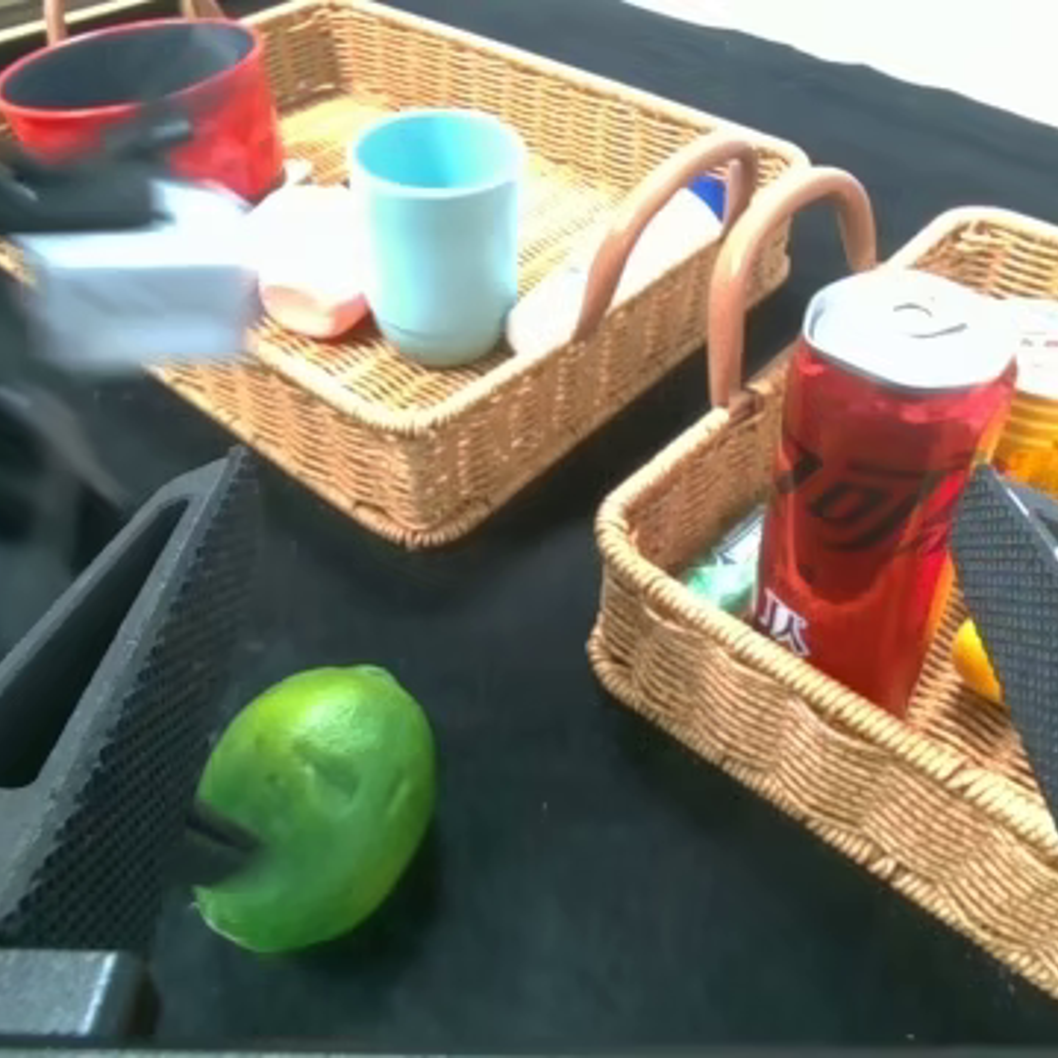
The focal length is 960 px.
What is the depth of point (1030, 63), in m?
0.711
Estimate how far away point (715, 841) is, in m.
0.307
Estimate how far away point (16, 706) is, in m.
0.087
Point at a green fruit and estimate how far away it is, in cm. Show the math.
Position in the image: (321, 765)
Edges: (315, 671), (315, 941)
Apparent size = 941 - 671 = 270 px
Real size ≈ 7.4 cm
Distance = focal length × real size / apparent size = 960 × 7.4 / 270 = 26.3 cm
